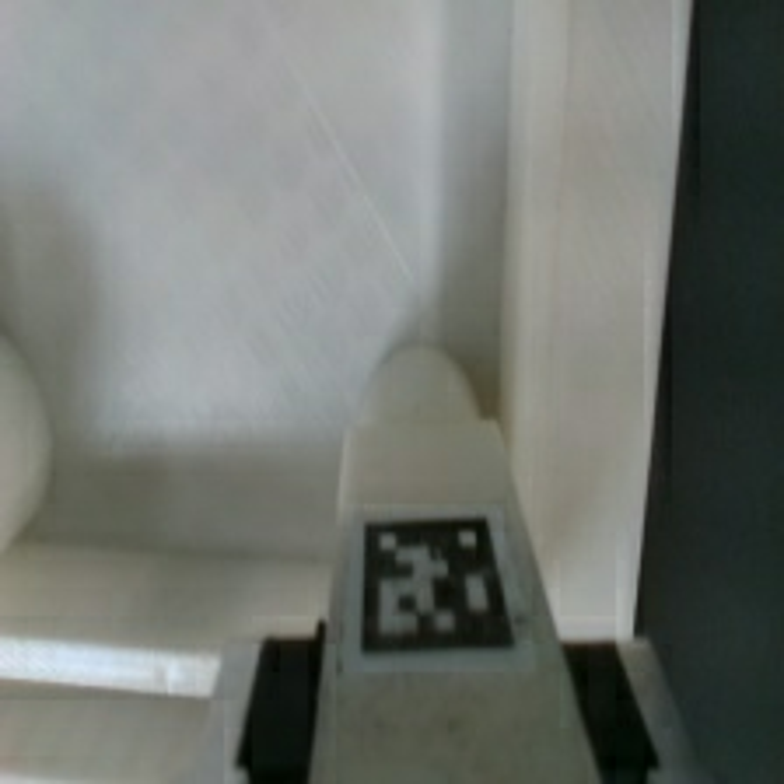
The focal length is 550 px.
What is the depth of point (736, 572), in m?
0.145
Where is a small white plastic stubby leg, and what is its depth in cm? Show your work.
Pixel: (421, 386)
Opposite edges: (369, 385), (467, 385)
Size in pixels = 467 - 369 = 98 px
True size ≈ 2.4 cm
Distance from the camera = focal length * true size / size in pixels = 550 * 2.4 / 98 = 13.5 cm
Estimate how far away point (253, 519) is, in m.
0.148
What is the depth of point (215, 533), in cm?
15.0
